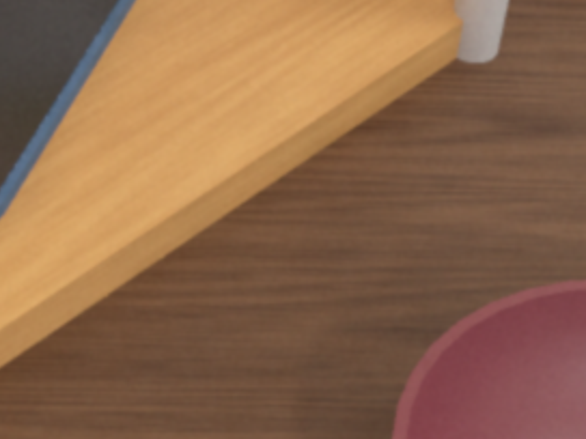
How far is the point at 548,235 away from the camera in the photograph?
550 millimetres

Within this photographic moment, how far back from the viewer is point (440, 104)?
0.586 metres

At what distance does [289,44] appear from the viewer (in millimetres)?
578

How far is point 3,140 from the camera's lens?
52.4cm

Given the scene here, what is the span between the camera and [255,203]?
548mm
